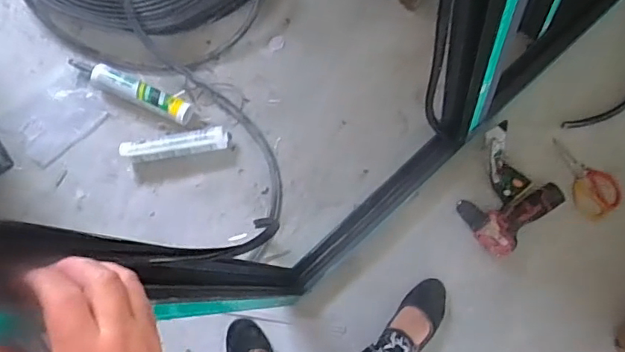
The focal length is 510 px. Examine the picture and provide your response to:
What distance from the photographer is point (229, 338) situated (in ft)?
3.715

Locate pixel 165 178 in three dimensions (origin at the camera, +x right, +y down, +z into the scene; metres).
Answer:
(-0.330, 0.006, 1.184)

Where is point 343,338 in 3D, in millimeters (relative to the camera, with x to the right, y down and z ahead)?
(71, 368, 1152)

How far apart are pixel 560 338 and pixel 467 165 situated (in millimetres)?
443

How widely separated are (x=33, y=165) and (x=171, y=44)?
413 millimetres

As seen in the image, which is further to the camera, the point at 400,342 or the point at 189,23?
the point at 189,23

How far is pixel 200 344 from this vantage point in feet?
3.786

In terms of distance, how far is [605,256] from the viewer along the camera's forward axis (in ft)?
3.722

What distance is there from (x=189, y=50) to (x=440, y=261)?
741mm

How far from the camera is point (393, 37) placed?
1154 mm

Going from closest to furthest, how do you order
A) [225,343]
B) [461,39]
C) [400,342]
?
1. [461,39]
2. [400,342]
3. [225,343]

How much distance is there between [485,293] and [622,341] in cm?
29.7

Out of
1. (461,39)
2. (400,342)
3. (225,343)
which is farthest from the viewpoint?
(225,343)

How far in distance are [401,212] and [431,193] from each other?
3.14 inches

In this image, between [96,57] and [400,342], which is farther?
[96,57]

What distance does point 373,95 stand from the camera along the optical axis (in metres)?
1.158

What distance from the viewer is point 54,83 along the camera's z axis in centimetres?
118.4

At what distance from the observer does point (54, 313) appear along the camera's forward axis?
1.053 feet

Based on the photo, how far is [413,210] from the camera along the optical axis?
1.139 meters

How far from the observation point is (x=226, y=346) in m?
1.135

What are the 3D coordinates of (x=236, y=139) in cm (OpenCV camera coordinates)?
(-17.3, -8.4, 118.3)

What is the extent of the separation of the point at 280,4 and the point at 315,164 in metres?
0.379
